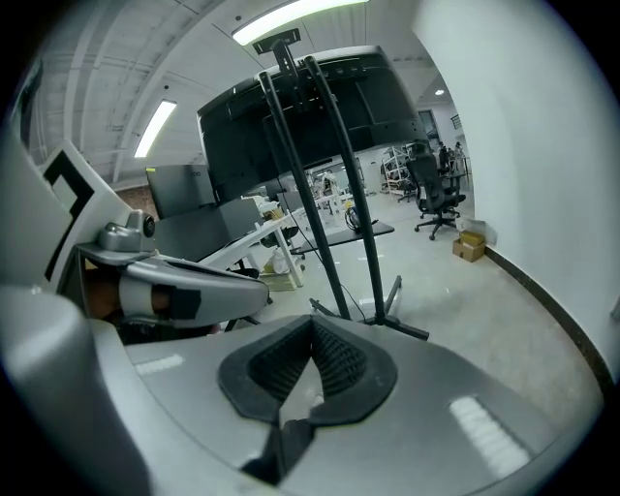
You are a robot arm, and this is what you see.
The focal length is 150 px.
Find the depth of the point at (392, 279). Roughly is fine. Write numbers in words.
one hundred seventeen centimetres
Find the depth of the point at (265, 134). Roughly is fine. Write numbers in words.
fifty-six centimetres
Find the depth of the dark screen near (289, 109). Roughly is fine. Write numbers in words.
fifty-two centimetres
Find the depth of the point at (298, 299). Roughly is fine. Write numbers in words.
one hundred twenty-eight centimetres
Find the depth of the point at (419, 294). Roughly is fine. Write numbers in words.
ninety centimetres
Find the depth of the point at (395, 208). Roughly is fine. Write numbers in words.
three hundred thirty-eight centimetres
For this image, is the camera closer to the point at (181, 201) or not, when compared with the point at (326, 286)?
yes
